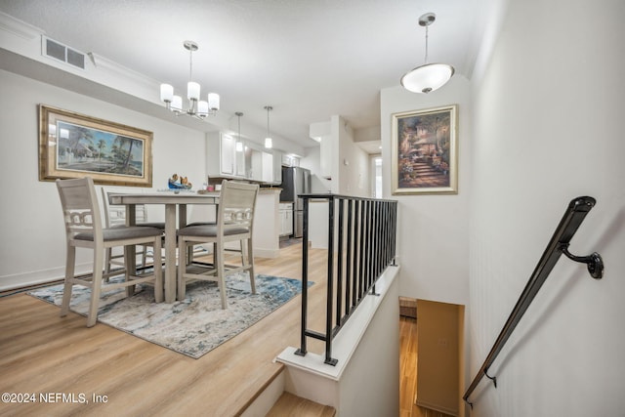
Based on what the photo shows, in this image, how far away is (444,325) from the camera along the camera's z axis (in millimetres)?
3777

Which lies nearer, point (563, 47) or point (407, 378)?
point (563, 47)

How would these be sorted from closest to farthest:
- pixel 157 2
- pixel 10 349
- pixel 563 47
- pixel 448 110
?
pixel 563 47 → pixel 10 349 → pixel 157 2 → pixel 448 110

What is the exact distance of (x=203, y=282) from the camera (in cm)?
241

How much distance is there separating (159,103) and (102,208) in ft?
5.06

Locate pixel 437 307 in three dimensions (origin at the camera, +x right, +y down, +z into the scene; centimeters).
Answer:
(192, 151, 385)

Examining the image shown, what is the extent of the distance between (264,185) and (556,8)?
5545 mm

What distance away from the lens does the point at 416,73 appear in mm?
2088

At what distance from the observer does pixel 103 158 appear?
3104 millimetres

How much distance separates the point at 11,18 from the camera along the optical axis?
2.07 meters

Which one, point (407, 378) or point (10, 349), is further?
point (407, 378)

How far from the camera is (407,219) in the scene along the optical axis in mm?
3240

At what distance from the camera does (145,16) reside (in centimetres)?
207

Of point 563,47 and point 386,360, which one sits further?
point 386,360

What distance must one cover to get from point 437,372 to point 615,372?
406cm

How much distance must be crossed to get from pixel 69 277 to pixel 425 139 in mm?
3586

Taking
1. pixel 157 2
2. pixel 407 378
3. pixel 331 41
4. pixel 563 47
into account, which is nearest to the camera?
pixel 563 47

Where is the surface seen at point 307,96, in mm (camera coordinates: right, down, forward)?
(-77, -1620, 3627)

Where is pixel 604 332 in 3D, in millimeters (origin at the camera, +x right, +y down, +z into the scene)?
(764, 325, 659)

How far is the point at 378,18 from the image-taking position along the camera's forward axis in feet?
6.93

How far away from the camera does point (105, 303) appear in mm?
1886

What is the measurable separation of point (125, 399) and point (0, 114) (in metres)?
3.09

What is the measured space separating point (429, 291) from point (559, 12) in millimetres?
2876
